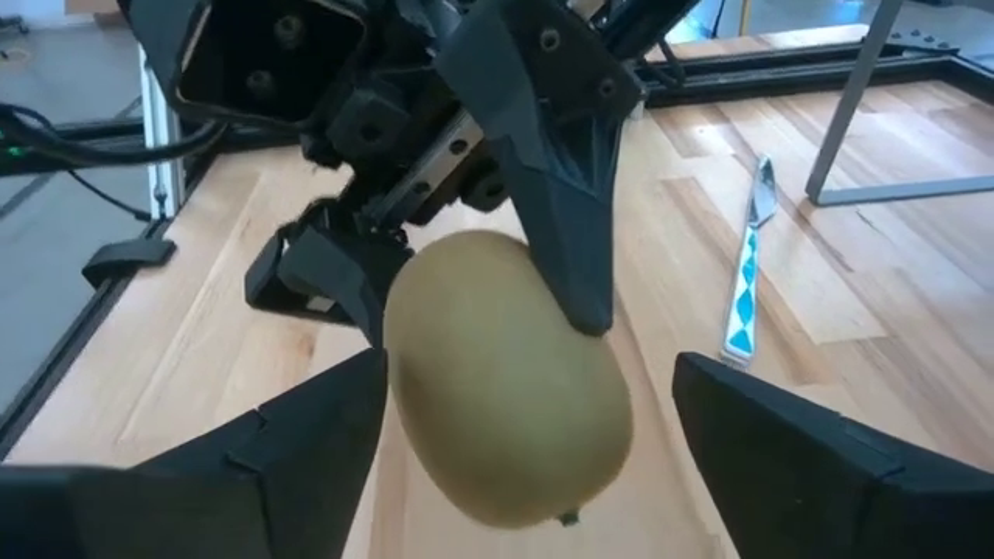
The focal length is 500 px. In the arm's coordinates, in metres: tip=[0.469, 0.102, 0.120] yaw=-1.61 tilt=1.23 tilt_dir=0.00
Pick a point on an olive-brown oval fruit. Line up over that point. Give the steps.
Olive-brown oval fruit: pixel (508, 387)
Spot straight below the gripper: (542, 368)
Error right in the image ≈ -0.008 m
Error up in the image ≈ -0.012 m
Image right, in the arm's axes = (cos(yaw), sin(yaw)) = (cos(-1.61), sin(-1.61)) = (-0.039, -0.999)
Image up, in the arm's axes = (-sin(yaw), cos(yaw)) = (0.999, -0.039)
Move = error right × image right + error up × image up = -0.008 × (-0.039, -0.999) + (-0.012) × (0.999, -0.039) = (-0.012, 0.008) m
New position = tip + move = (0.469, 0.102) + (-0.012, 0.008) = (0.457, 0.110) m
Length of the move = √((-0.012)² + 0.008²) = 0.014 m
Lined up before the move (within 0.02 m)? 0.014 < 0.02, so yes
